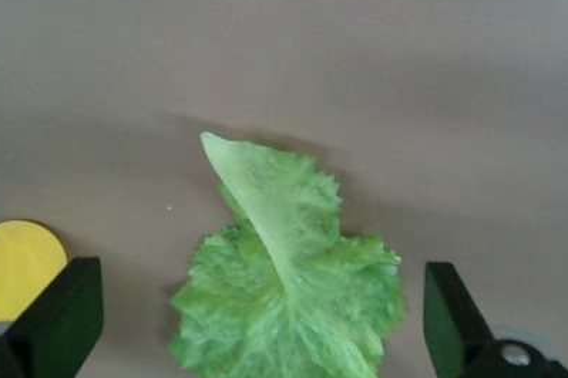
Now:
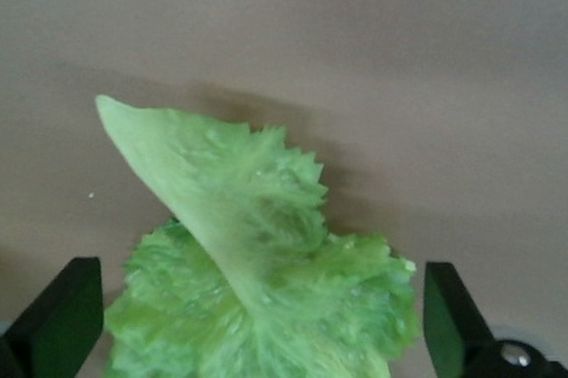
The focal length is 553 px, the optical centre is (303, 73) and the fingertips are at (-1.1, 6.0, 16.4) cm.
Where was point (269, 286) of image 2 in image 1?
[300, 269]
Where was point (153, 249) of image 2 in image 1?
[211, 248]
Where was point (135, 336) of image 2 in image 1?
[199, 311]
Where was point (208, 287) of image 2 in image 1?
[251, 277]
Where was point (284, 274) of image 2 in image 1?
[310, 262]
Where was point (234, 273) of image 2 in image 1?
[278, 257]
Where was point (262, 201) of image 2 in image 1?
[299, 207]
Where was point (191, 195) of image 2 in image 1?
[257, 199]
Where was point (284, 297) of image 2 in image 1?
[310, 277]
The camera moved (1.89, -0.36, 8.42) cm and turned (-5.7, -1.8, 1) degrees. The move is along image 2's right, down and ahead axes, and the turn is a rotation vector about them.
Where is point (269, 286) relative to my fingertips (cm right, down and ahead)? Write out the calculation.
In image 1: (300, 269)
Lens distortion: small
Without the rotation = (300, 269) rotated by (5.7, 1.8, -1) degrees = (320, 209)
Shift in y = 209 − 286 = -77 px
Pixels from centre = 209 − 73 = 136 px
Depth = (focal length × move down − pixels from centre × move ahead) / shift = (553 × (-0.36) − 136 × 8.42) / (-77) = (-199.08 − 1145.12) / (-77) = -1344.2 / (-77) = 17.5 cm
Right of the camera = (x − centre x) × depth / focal length = (269 − 303) × 17.5 / 553 = -1.1 cm
Down from the camera = (y − centre y) × depth / focal length = (286 − 73) × 17.5 / 553 = 6.7 cm
Offset = (right, down, depth) − fingertips = (-1.1, 6.7, 17.5) − (-1.1, 6.0, 16.4) = (0.0, 0.7, 1.1) cm
Would the fingertips close on that exact spot? maybe
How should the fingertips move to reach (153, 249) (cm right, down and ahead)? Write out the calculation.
In image 1: (211, 248)
Lens distortion: small
Without the rotation = (211, 248) rotated by (5.7, 1.8, -1) degrees = (233, 190)
Shift in x = 233 − 153 = 80 px
Pixels from centre = 233 − 303 = -70 px
Depth = (focal length × move right − pixels from centre × move ahead) / shift = (553 × 1.89 − (-70) × 8.42) / 80 = (1045.17 − (-589.4)) / 80 = 1634.57 / 80 = 20.4 cm
Right of the camera = (x − centre x) × depth / focal length = (153 − 303) × 20.4 / 553 = -5.5 cm
Down from the camera = (y − centre y) × depth / focal length = (249 − 73) × 20.4 / 553 = 6.5 cm
Offset = (right, down, depth) − fingertips = (-5.5, 6.5, 20.4) − (-1.1, 6.0, 16.4) = (-4.4, 0.5, 4.0) cm
Would the fingertips close on that exact spot? no
